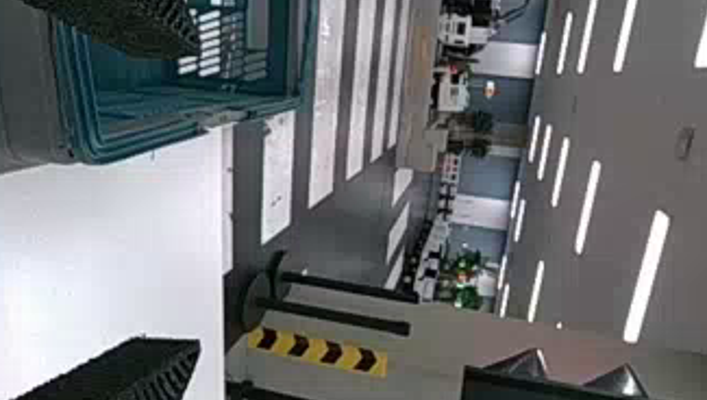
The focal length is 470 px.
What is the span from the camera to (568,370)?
99.59 inches

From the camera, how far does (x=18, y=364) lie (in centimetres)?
40.1

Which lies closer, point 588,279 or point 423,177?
point 588,279

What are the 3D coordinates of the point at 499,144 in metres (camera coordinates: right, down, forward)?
(4.448, -1.693, 14.152)

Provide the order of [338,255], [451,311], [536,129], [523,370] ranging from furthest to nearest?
[536,129] > [338,255] > [451,311] > [523,370]

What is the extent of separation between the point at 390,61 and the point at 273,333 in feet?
11.92

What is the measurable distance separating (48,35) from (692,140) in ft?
13.77

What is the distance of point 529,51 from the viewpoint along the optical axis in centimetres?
1347.3

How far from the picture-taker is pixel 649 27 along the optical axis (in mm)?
4751

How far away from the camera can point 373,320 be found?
2472 mm

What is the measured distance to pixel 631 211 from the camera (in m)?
4.46

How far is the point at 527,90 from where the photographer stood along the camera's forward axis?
13.68 meters

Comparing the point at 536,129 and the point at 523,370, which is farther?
the point at 536,129

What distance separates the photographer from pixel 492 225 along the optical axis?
14.54 meters

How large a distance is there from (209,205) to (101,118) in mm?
359

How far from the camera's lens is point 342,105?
3.81 m

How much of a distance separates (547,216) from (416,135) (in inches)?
135.90

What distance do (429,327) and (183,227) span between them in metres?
2.52

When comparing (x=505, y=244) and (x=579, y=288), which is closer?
(x=579, y=288)

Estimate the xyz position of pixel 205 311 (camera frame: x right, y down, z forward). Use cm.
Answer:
(-20.8, 15.8, 67.7)

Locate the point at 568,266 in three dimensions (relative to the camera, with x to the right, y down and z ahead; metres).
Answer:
(3.069, 0.947, 6.552)

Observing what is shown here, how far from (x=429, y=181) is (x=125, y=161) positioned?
12.20 meters

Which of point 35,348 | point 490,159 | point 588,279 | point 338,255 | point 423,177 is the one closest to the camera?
point 35,348
